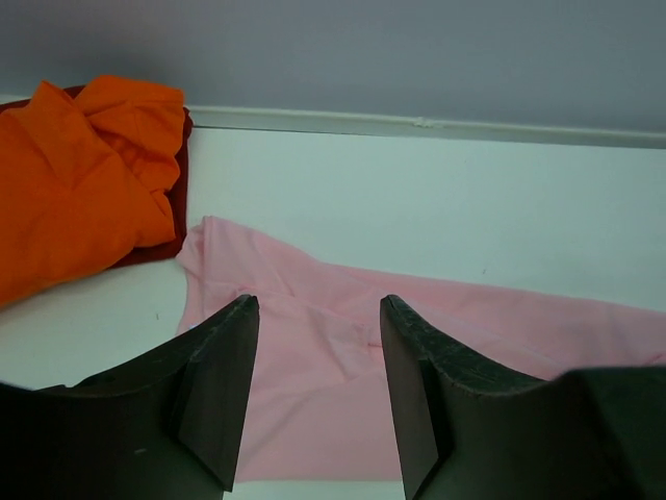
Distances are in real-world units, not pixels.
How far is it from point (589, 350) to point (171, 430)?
0.50 metres

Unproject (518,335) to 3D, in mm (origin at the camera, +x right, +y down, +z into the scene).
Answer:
(201, 88, 445)

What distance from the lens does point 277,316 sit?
16.72 inches

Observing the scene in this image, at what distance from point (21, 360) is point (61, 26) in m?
0.34

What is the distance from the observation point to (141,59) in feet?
1.50

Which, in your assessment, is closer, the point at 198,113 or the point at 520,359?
the point at 520,359

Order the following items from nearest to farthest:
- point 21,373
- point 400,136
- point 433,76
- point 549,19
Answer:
point 21,373 → point 549,19 → point 433,76 → point 400,136

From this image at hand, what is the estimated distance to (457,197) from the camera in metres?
0.51

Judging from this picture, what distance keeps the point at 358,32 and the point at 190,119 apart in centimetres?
22.1

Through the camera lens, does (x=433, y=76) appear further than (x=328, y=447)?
Yes

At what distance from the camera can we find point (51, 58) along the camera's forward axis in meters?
0.45

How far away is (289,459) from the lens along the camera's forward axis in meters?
0.37

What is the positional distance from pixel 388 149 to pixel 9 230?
417 millimetres

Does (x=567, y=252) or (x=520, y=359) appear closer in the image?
(x=520, y=359)

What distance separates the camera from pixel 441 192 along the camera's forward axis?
0.51m

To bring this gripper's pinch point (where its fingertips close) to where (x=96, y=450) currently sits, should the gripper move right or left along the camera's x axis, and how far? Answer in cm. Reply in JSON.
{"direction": "left", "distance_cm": 2.7}

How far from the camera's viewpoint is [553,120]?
1.907 ft

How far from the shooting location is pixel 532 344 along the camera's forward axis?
17.47 inches

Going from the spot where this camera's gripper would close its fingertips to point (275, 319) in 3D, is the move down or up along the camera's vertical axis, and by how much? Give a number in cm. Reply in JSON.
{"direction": "down", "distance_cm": 5.0}

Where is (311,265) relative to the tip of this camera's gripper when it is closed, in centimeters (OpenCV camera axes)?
(-2.1, -0.6, 30.1)

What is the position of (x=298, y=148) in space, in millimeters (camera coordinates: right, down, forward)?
(-48, -135, 513)

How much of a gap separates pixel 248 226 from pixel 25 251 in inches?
8.24

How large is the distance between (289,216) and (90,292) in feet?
0.73

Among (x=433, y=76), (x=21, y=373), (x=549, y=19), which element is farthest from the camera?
(x=433, y=76)

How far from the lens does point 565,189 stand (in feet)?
1.76

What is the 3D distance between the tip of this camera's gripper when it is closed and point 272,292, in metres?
0.29

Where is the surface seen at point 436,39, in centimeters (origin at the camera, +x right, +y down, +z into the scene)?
(11.1, -23.9, 44.5)
